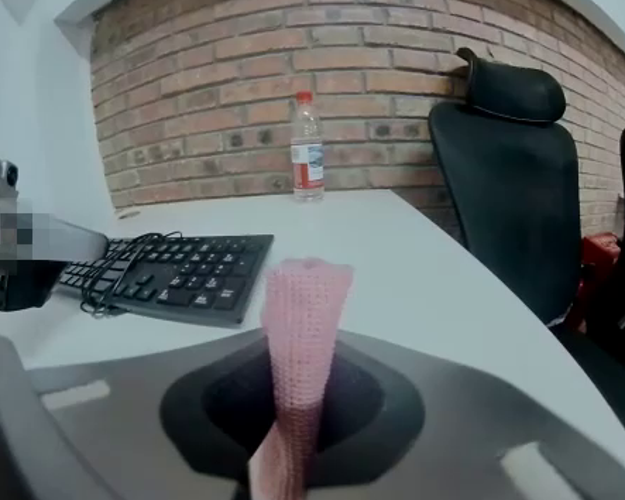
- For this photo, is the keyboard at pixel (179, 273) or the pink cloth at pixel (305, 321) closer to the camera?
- the pink cloth
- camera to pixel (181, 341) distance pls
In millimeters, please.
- 142 mm
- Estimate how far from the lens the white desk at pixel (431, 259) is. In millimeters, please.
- 229 mm
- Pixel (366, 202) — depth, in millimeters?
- 431 mm
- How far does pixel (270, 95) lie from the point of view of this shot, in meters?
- 0.423 m
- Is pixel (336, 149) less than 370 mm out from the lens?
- no
